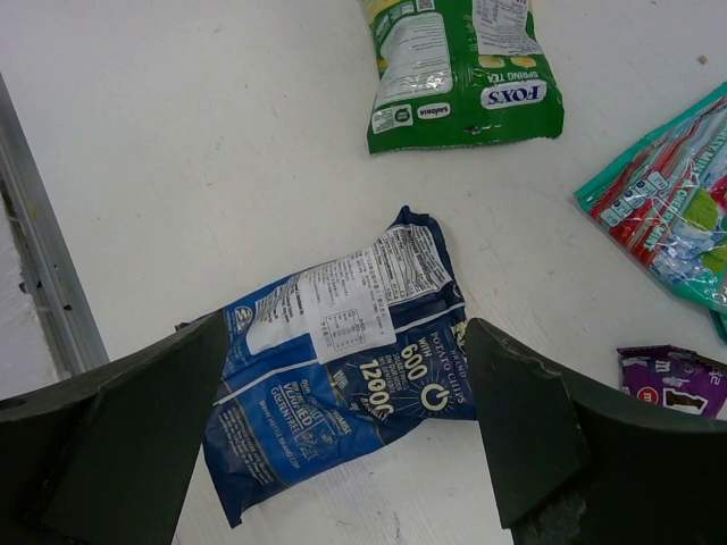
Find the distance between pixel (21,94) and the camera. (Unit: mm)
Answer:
About 420 mm.
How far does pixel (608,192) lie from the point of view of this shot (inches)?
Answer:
I'd say 11.2 in.
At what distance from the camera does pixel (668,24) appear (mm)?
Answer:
Pixel (668,24) sits about 311 mm away.
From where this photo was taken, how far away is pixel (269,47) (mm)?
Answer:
Estimated at 374 mm.
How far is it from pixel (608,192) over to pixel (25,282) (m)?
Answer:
I get 0.458 m.
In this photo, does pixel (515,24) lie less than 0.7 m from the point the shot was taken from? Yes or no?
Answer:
Yes.
